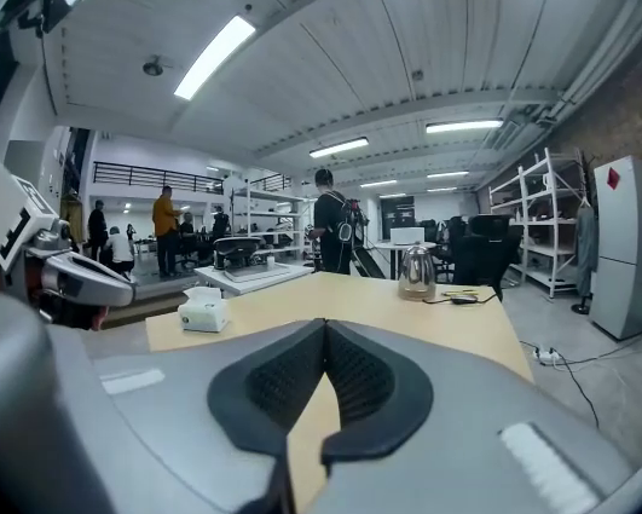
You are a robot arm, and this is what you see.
For this image, determine the depth of the surface at (460, 227). I need it in feet. Format: JSON
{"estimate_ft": 8.9}
am i right that the surface at (422, 98) is further from camera than the surface at (299, 282)
Format: JSON
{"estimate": true}
How far does the camera sit from the surface at (437, 179)? I need it in feet. Format: JSON
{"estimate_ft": 13.6}
Depth of the surface at (453, 127) from the viewer? I need it in feet. Format: JSON
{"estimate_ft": 6.1}
In terms of distance to the camera, which is greater: the surface at (405, 156) or the surface at (402, 220)? Format: JSON
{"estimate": "surface at (402, 220)"}
